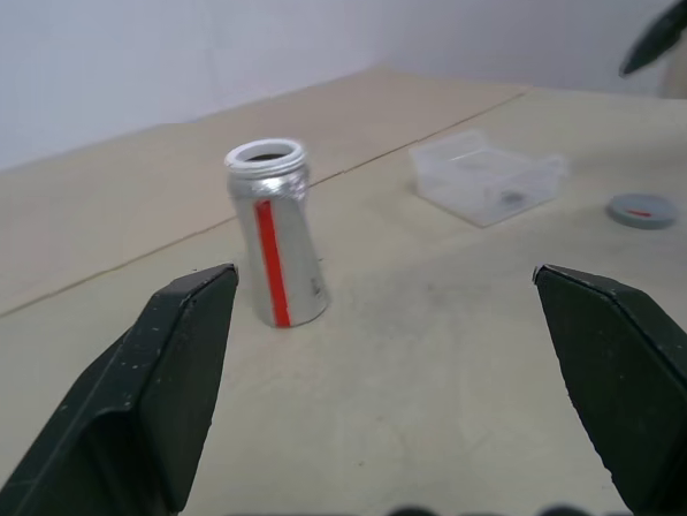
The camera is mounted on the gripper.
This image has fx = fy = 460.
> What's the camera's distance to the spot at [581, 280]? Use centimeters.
Approximately 8.5 cm.
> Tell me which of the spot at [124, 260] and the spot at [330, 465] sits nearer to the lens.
The spot at [330, 465].
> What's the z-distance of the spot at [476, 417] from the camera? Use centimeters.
Approximately 21.7 cm.
